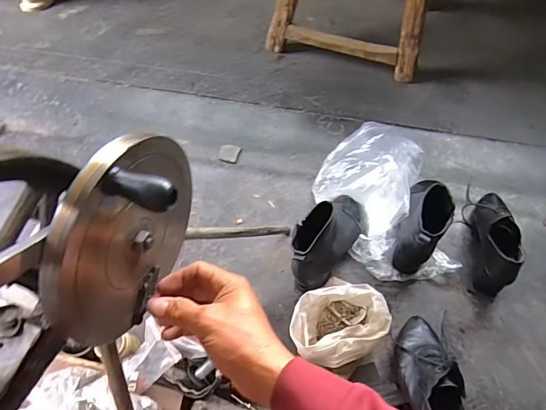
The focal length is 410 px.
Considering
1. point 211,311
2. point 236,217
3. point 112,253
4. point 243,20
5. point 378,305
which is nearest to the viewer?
point 112,253

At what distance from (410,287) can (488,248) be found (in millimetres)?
150

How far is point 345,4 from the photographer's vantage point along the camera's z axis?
1077 mm

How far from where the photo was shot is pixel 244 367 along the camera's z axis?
1.043 feet

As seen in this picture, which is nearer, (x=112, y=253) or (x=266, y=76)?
(x=112, y=253)

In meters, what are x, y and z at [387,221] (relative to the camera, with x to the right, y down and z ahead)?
(0.217, 0.031, 0.769)

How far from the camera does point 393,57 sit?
93.0 cm

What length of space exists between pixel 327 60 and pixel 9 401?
913mm

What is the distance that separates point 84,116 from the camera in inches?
36.39

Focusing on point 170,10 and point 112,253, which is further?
point 170,10

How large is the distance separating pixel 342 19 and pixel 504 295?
76.5cm

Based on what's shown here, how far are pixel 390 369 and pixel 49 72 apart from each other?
3.195 feet

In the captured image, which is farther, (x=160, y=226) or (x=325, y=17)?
(x=325, y=17)

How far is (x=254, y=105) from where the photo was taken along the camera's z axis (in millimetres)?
945

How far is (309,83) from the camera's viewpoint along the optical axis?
961 millimetres

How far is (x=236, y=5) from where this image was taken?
3.538 feet

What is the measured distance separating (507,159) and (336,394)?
769 millimetres

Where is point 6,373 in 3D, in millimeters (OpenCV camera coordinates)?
(-181, 115, 277)

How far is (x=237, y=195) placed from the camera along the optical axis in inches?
33.01

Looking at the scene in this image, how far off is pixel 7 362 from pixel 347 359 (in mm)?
488

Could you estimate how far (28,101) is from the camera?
0.94 metres

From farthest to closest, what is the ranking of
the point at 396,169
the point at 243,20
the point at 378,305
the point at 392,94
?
the point at 243,20 → the point at 392,94 → the point at 396,169 → the point at 378,305

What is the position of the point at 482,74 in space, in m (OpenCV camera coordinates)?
(0.486, -0.302, 0.946)
